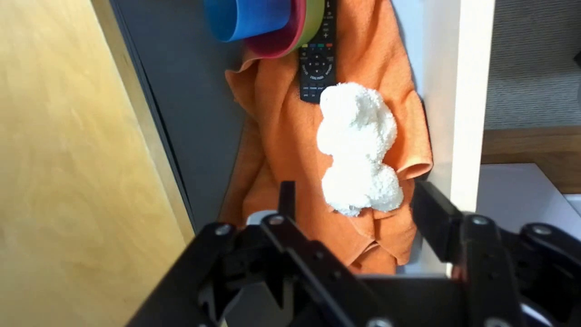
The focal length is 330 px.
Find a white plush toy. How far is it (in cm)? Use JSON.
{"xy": [358, 150], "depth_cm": 39.3}
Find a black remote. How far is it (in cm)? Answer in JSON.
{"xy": [317, 68], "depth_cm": 41.6}
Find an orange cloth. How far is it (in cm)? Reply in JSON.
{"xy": [290, 150], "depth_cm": 46.1}
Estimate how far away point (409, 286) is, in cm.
9.1
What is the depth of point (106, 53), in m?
0.289
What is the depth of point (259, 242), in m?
0.118
